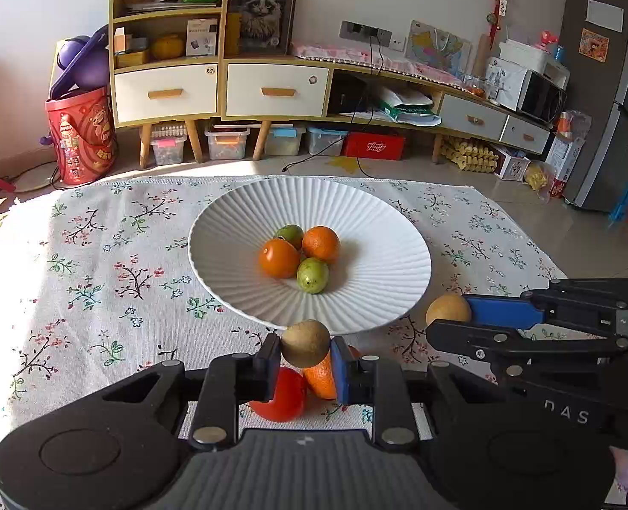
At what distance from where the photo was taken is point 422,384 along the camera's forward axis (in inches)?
3.64

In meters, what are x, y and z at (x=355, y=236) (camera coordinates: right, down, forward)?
(0.041, -0.019, 0.321)

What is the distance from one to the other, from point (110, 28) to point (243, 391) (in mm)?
1134

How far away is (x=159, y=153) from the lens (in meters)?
1.055

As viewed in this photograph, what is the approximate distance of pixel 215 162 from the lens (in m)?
1.149

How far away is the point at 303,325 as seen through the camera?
0.483 feet

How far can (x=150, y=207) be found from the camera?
332 mm

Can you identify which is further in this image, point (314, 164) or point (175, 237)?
point (314, 164)

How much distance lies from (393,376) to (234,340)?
16.2 cm

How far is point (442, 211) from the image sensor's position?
44.7cm

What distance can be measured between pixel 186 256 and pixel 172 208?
85 millimetres

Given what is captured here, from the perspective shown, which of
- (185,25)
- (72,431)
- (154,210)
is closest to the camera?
(72,431)

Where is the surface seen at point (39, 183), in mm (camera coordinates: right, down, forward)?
(-1108, -311, 912)

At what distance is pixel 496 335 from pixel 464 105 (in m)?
1.471

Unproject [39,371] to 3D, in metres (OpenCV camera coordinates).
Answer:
(-0.209, 0.086, 0.162)

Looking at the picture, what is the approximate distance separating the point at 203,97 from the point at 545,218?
5.546 ft

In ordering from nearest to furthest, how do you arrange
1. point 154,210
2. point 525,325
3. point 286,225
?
1. point 525,325
2. point 286,225
3. point 154,210

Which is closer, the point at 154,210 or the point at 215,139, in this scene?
the point at 154,210

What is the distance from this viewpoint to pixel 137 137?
1139mm

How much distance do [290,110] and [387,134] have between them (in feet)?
1.564

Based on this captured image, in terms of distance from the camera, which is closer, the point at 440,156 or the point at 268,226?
the point at 268,226

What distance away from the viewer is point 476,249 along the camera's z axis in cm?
38.3

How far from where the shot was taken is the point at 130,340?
0.205m
